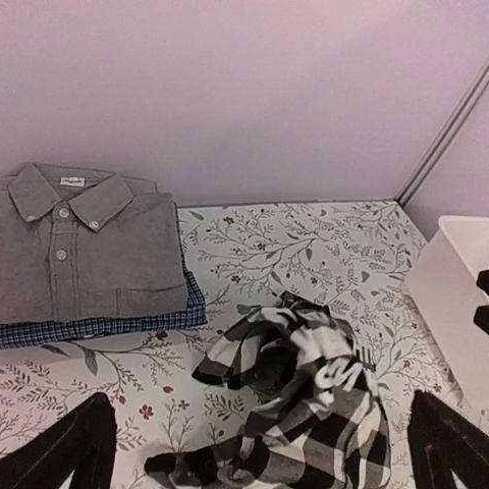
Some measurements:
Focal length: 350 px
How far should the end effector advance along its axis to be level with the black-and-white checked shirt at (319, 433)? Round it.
0.14m
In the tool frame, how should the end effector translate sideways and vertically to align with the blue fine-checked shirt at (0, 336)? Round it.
left by 0.28m, down by 0.13m
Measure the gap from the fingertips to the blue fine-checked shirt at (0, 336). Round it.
0.35m
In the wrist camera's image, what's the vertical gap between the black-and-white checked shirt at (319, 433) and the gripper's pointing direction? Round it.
down by 0.23m
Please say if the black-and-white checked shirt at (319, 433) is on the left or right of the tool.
right
